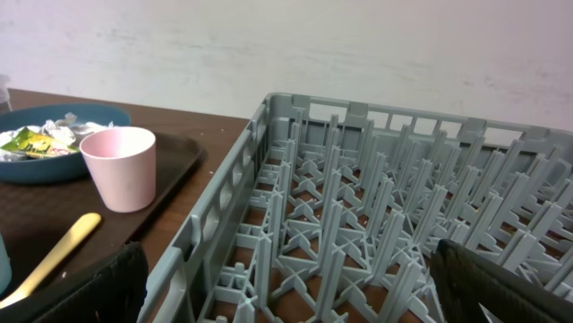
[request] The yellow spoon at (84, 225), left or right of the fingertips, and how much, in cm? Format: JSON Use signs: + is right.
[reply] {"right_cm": -21.7}
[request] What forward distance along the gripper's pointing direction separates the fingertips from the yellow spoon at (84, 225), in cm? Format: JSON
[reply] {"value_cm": 18.1}
